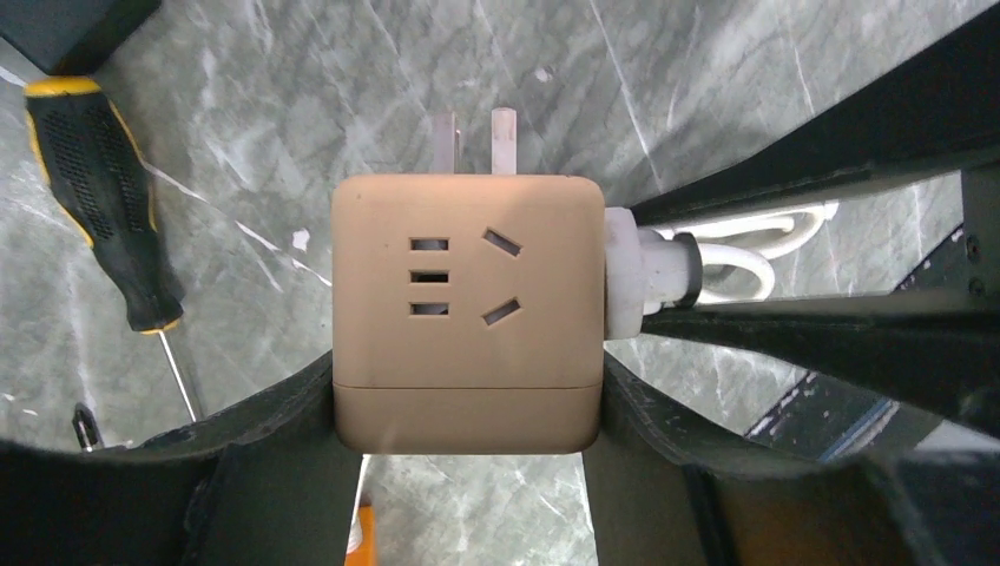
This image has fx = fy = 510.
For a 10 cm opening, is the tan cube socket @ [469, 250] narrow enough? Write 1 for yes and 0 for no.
1

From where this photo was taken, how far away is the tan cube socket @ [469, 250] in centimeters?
10.0 cm

